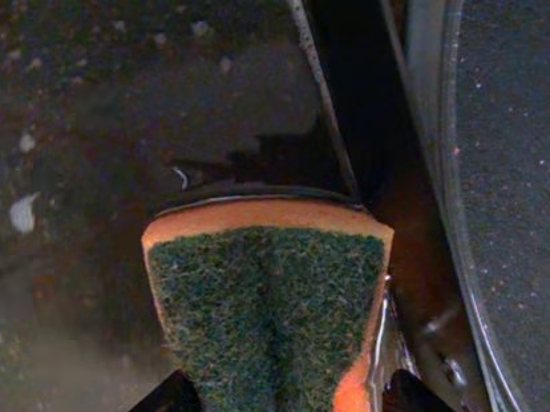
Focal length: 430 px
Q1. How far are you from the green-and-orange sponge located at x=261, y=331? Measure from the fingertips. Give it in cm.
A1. 1.6 centimetres

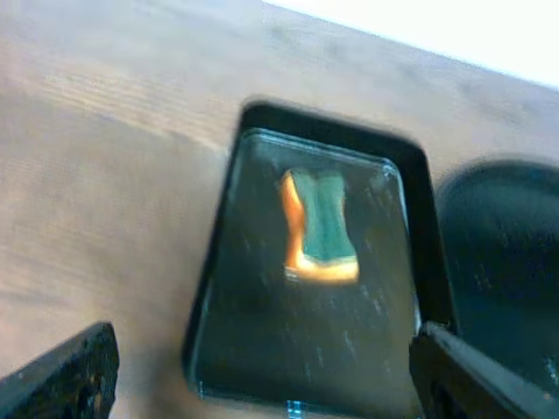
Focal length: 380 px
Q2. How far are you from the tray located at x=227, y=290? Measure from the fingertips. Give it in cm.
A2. 19.5 centimetres

